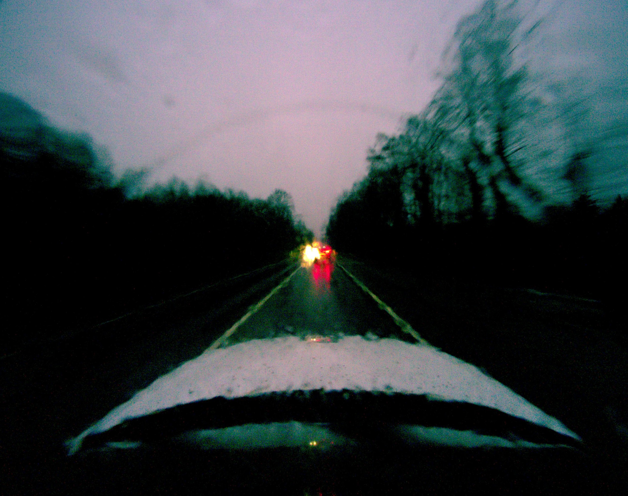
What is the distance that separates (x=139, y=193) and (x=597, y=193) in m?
32.9

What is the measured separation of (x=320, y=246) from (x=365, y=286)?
15004mm

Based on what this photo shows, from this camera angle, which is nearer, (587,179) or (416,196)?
(587,179)

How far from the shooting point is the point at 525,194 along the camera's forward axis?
1251 cm

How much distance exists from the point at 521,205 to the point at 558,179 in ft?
10.1

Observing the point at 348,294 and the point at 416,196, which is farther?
the point at 416,196

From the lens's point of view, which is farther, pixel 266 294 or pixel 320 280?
pixel 320 280

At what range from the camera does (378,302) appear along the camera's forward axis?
261 inches

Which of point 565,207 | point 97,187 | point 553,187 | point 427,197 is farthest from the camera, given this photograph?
point 427,197

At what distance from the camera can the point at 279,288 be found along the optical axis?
924cm

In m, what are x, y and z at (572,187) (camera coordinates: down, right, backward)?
(-3.65, 15.80, -14.62)

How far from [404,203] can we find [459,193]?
13.2 m

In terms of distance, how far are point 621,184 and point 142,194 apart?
34.4m

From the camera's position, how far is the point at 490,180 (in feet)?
44.9

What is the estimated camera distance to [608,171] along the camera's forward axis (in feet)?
43.7

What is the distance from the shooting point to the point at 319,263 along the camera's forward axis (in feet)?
79.2

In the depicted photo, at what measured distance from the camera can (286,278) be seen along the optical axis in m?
11.1

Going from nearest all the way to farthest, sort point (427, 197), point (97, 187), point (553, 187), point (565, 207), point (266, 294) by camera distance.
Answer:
point (266, 294)
point (565, 207)
point (553, 187)
point (97, 187)
point (427, 197)

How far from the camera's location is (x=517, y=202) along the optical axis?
41.2 ft

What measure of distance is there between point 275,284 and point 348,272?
6.62m

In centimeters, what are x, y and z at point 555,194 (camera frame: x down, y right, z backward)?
(-270, 1245, -1235)

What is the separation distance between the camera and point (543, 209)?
41.9 ft

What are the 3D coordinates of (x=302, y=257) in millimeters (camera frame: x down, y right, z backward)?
(1049, -1659, -24000)
